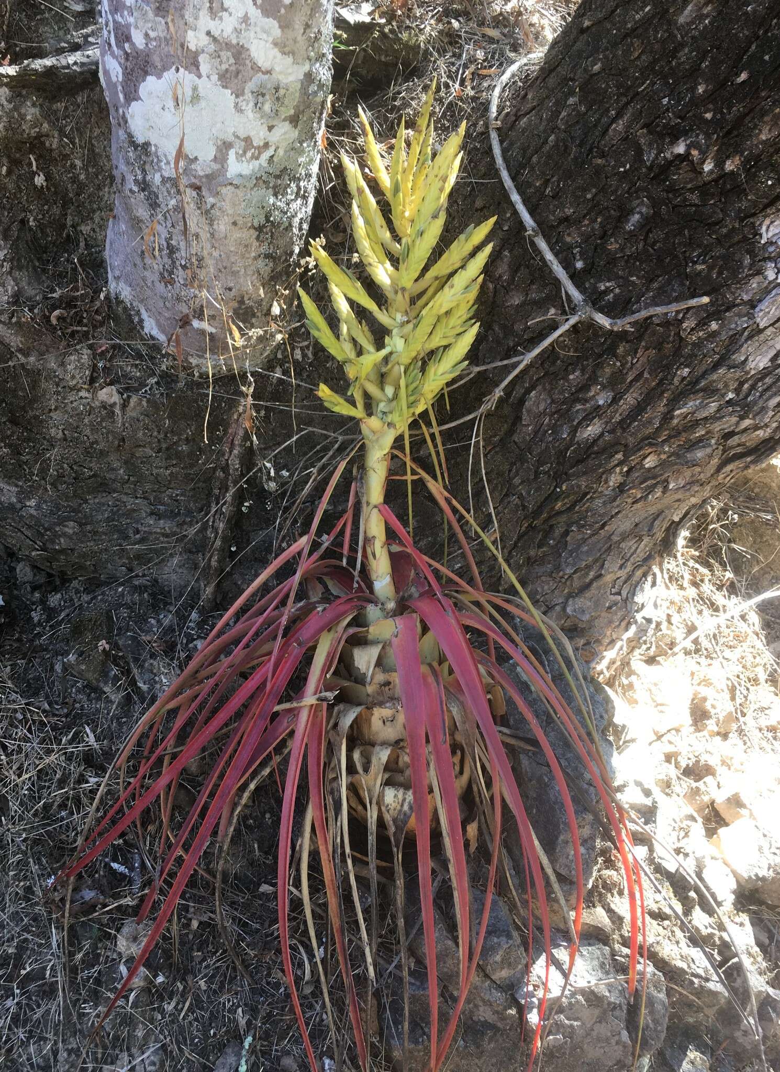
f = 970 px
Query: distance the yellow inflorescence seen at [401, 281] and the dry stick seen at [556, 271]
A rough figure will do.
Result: 0.20 metres.
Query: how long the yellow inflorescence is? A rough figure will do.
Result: 0.31 metres.
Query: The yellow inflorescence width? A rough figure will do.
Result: 0.16 metres.
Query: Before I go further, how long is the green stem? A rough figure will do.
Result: 0.17 metres.
